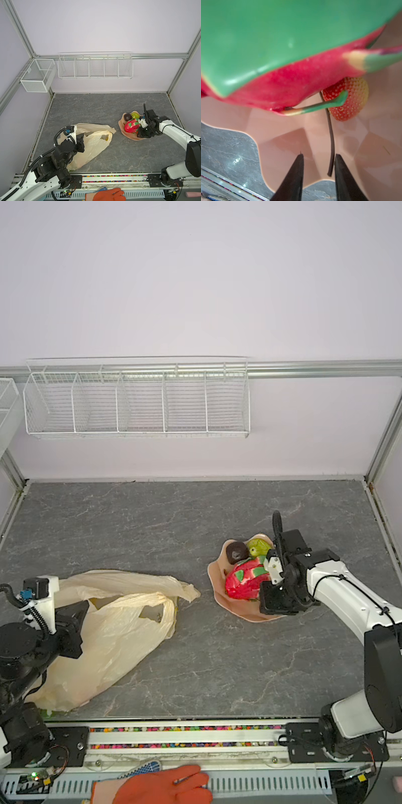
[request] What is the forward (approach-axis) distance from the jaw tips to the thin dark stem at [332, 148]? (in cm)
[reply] Looks like 2.1 centimetres.
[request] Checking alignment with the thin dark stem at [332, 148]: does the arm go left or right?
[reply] From what I can see, right.
